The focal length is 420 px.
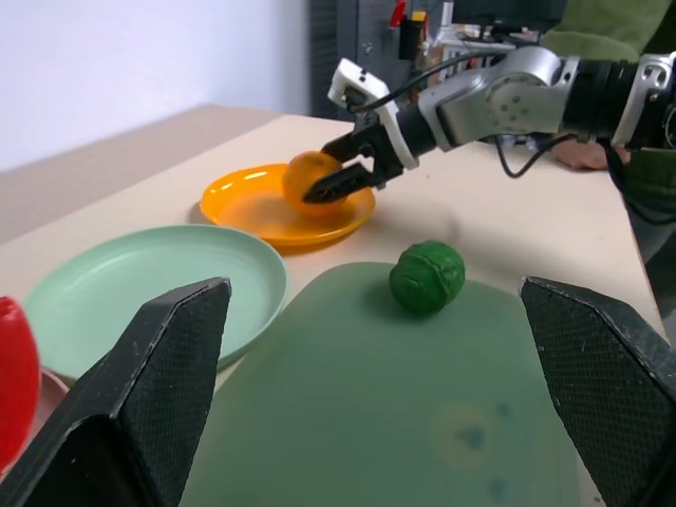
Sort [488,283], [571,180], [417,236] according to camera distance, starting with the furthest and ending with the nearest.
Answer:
1. [571,180]
2. [417,236]
3. [488,283]

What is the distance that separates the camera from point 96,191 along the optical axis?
53.4cm

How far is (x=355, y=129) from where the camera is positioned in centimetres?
40.6

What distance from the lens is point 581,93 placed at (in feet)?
1.003

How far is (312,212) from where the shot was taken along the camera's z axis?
0.448 meters

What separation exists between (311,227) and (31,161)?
0.485m

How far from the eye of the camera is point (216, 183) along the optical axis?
494 millimetres

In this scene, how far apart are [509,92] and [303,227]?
9.01 inches

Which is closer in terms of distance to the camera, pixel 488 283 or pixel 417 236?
pixel 488 283

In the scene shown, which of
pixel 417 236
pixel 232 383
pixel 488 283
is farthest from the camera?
pixel 417 236

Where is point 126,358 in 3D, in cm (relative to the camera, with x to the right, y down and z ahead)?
(-3.2, 1.6, 6.3)

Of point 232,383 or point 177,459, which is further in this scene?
point 232,383

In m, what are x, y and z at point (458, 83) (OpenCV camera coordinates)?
(0.103, -0.147, 0.353)

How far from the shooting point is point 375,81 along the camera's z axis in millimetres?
376

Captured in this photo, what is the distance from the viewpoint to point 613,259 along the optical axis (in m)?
0.403

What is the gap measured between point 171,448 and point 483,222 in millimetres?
440

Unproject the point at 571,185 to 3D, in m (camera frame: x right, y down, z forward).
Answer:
(0.317, -0.096, 0.561)

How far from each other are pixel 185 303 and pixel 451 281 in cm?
25.3

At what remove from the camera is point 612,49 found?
541 mm

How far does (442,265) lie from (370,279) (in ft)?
0.268

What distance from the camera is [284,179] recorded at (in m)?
0.445

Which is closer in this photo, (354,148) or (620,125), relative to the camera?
(620,125)

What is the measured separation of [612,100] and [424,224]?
20.3cm
